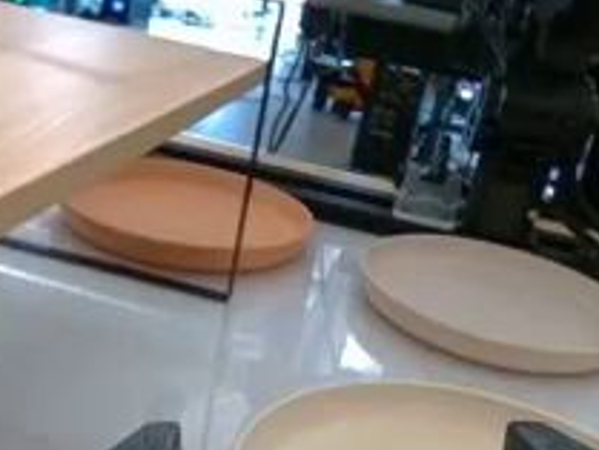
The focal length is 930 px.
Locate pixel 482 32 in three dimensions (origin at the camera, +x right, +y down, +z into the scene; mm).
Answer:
(138, -144, 727)

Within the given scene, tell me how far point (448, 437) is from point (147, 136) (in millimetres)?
221

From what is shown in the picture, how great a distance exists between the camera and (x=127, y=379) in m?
0.456

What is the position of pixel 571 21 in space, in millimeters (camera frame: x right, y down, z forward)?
(183, -136, 651)

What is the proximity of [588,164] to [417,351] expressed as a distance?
1.846ft

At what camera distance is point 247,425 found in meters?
0.397

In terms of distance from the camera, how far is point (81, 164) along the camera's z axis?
0.956 ft

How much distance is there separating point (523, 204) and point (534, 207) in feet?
0.056

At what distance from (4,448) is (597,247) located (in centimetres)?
52.2

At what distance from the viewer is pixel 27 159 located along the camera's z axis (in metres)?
0.275

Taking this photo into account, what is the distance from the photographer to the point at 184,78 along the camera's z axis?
429 mm

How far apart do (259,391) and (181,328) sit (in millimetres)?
74

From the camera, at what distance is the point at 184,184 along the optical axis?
2.334ft

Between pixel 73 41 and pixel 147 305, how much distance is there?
163mm

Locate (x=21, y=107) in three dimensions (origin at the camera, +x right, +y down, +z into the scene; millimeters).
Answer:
(-98, -41, 328)

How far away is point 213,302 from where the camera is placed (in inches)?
22.05

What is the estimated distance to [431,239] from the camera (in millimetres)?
693

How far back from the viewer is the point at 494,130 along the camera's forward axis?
28.35 inches
